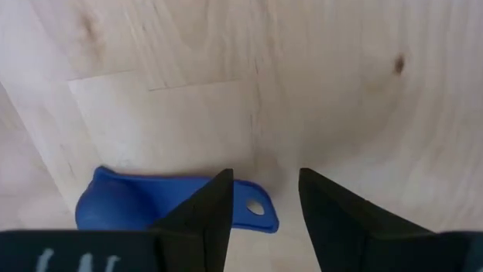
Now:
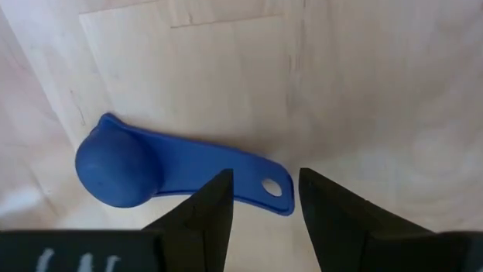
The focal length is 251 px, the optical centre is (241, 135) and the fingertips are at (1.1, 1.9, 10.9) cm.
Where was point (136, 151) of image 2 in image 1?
[130, 196]
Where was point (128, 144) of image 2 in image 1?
[122, 192]
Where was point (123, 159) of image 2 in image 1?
[120, 205]
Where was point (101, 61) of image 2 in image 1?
[89, 120]
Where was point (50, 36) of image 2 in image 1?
[42, 99]
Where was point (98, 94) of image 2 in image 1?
[87, 148]
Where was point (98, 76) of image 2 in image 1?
[87, 133]
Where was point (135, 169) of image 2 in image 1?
[132, 212]
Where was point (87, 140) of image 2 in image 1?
[85, 194]
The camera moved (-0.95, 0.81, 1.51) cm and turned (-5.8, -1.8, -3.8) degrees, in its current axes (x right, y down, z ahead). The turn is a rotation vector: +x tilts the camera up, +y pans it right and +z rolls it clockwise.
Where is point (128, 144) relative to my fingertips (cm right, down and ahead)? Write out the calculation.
Match in image 1: (122, 192)
Lens distortion: small, but the point shifts too little to triangulate reliably
Depth ~ 12.9 cm
Right of the camera = (x - centre x) * depth / focal length = (128 - 241) * 12.9 / 251 = -5.8 cm
Down from the camera = (y - centre y) * depth / focal length = (144 - 135) * 12.9 / 251 = 0.5 cm
From the fingertips = (right, down, depth) - fingertips = (-5.8, 0.5, 12.9) - (1.1, 1.9, 10.9) = (-6.9, -1.4, 2.0) cm
Between the fingers? no
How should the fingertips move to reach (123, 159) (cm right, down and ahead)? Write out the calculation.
Match in image 1: (120, 205)
Lens distortion: small
Corrected for the turn = (120, 205) rotated by (5.8, 1.8, 3.8) degrees = (129, 170)
Disparity in y = 170 - 159 = 11 px
Pixels from centre = 170 - 135 = 35 px
Depth = (focal length * move down - pixels from centre * move ahead) / disparity = (251 * 0.81 - 35 * 1.51) / 11 = (203.31 - 52.85) / 11 = 150.46 / 11 = 13.7 cm
Right of the camera = (x - centre x) * depth / focal length = (123 - 241) * 13.7 / 251 = -6.4 cm
Down from the camera = (y - centre y) * depth / focal length = (159 - 135) * 13.7 / 251 = 1.3 cm
From the fingertips = (right, down, depth) - fingertips = (-6.4, 1.3, 13.7) - (1.1, 1.9, 10.9) = (-7.5, -0.6, 2.8) cm
Between the fingers? no
